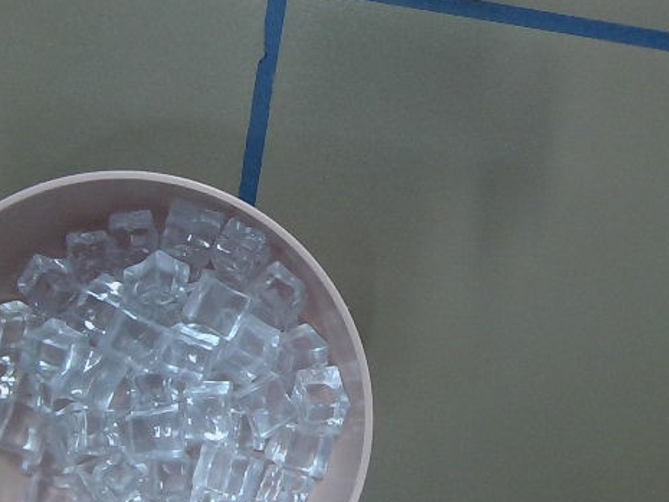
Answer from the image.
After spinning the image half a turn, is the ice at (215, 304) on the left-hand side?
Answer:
No.
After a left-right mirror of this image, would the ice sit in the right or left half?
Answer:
Right.
